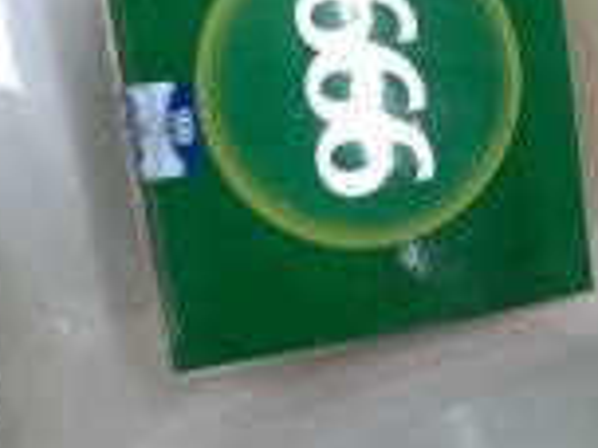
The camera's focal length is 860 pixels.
Find the green box and give the pixel. If something is missing from the image, reply "NOT_FOUND". (352,76)
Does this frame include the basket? no
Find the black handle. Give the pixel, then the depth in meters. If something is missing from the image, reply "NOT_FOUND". NOT_FOUND
Which would the camera see as farther away: point (588,9) or point (179,167)? Point (588,9) is the farther one.
